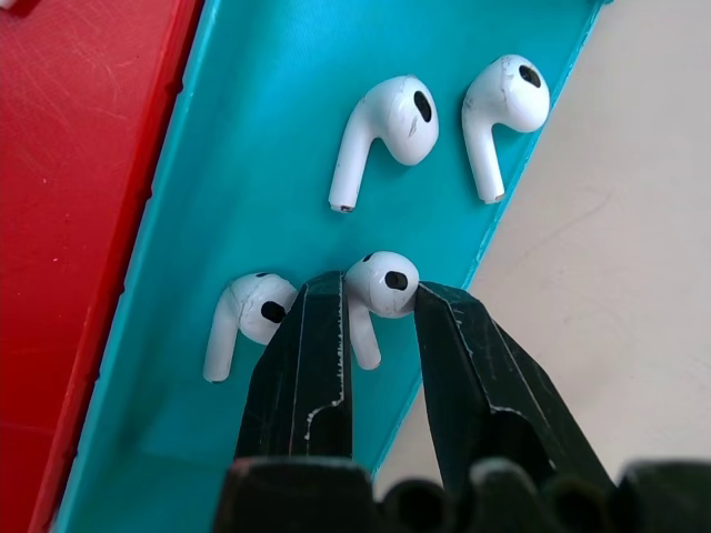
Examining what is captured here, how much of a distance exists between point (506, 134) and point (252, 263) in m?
0.069

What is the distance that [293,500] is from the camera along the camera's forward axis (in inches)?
1.74

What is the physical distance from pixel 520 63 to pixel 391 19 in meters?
0.030

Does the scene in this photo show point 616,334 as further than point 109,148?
Yes

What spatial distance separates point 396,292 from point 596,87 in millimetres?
73

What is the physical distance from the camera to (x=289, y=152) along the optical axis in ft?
0.325

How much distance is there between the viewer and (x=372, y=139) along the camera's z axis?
9.9 cm

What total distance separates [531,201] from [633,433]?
92mm

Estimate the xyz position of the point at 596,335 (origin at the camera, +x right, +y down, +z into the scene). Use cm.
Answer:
(7.4, 2.1, 13.1)

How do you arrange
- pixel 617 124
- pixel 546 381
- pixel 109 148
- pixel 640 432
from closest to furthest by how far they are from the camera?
pixel 546 381
pixel 109 148
pixel 617 124
pixel 640 432

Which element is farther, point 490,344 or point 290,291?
point 290,291

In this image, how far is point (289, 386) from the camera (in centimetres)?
6.3

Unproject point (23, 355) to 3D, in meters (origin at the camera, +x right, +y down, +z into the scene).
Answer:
(-0.075, 0.021, 0.100)

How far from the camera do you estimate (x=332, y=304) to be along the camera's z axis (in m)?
0.079

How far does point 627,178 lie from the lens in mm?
118

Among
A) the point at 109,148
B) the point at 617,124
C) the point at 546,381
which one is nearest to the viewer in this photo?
the point at 546,381

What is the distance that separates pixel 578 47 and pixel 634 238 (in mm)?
55

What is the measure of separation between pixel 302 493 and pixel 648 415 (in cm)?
14.6

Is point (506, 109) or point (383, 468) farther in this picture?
point (383, 468)

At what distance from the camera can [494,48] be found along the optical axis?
0.331 feet

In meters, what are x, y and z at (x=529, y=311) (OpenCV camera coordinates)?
(0.051, 0.013, 0.124)

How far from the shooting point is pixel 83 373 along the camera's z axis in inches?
2.88

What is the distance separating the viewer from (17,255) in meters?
0.094
